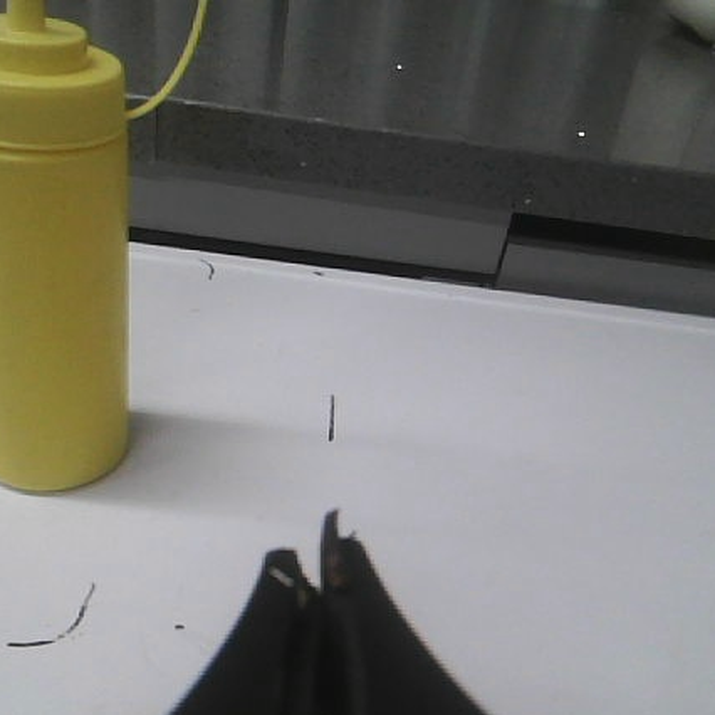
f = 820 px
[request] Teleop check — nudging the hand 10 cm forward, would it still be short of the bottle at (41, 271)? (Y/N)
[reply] Y
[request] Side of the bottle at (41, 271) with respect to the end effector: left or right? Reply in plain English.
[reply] The side of the gripper that the bottle at (41, 271) is on is the left.
